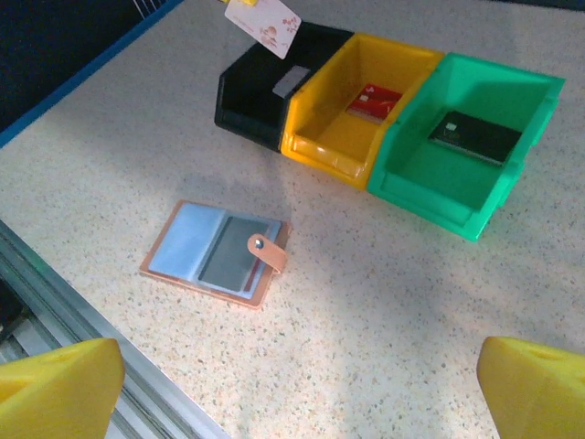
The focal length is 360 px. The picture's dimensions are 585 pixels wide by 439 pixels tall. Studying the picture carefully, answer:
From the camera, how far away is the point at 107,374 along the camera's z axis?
0.285ft

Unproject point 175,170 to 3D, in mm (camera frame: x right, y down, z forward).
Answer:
(-168, -74, 504)

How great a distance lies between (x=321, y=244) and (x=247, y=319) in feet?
0.368

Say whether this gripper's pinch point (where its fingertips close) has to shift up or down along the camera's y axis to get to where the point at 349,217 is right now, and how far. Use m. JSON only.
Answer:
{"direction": "up", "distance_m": 0.041}

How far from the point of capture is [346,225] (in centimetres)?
40.2

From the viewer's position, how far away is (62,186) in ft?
1.762

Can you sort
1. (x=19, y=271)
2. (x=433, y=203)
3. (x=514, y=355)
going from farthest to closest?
1. (x=19, y=271)
2. (x=433, y=203)
3. (x=514, y=355)

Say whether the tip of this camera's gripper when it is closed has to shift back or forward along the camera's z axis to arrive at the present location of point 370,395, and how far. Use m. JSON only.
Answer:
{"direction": "forward", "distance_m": 0.215}

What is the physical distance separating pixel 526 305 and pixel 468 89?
0.247 meters

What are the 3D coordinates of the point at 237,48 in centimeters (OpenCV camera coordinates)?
(-10.1, -31.2, 63.7)

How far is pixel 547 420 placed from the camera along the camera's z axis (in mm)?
69

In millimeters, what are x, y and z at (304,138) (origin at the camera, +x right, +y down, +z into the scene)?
(13, -99, 419)

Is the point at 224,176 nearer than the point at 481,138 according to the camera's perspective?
No

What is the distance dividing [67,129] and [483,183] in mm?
653

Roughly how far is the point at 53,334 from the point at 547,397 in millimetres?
477

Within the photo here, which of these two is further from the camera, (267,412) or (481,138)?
(481,138)

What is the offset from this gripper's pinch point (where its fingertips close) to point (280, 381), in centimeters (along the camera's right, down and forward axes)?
(-1.4, 11.2, 23.6)

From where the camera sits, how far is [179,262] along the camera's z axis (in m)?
0.409

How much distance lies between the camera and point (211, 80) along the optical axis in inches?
23.71

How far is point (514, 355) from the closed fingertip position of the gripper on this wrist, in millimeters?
50

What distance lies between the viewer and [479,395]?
29.2 cm

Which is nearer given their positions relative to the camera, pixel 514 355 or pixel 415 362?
pixel 514 355

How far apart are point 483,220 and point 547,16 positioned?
1.334 ft

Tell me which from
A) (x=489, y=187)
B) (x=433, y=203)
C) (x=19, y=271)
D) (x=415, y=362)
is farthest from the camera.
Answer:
(x=19, y=271)

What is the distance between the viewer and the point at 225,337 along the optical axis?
1.186 feet

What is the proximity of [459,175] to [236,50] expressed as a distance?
449 millimetres

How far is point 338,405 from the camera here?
0.309m
